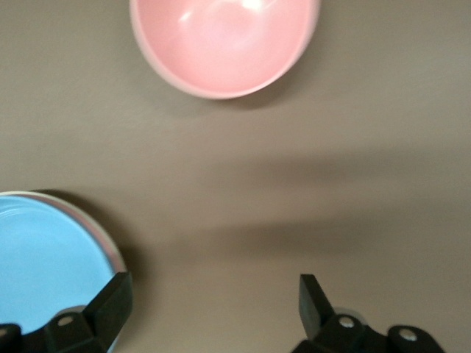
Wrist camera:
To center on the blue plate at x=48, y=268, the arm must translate left.
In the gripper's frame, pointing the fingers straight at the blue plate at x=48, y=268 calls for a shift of 19.0cm left and 5.3cm down.
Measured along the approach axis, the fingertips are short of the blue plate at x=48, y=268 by 13.3cm.
